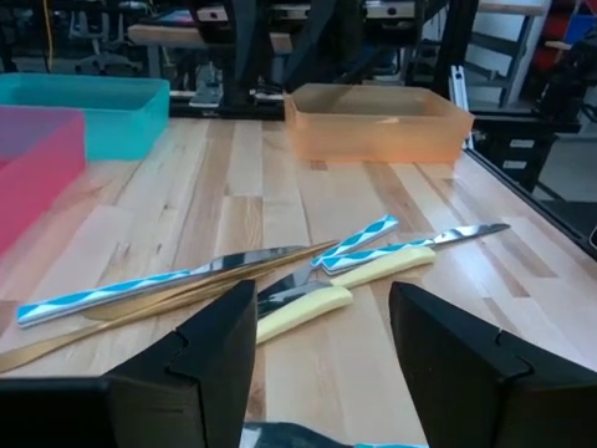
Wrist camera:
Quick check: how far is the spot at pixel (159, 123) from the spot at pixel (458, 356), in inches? ~23.2 inches.
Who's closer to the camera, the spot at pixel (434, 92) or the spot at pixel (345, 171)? The spot at pixel (345, 171).
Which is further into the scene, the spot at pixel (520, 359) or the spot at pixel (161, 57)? The spot at pixel (161, 57).
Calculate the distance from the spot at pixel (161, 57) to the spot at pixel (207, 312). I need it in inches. ~78.0 inches.
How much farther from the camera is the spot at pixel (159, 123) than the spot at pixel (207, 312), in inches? ~19.8 inches.
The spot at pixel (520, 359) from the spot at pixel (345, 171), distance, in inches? ~18.6 inches.
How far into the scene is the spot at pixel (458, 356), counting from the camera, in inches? ~2.8 inches.
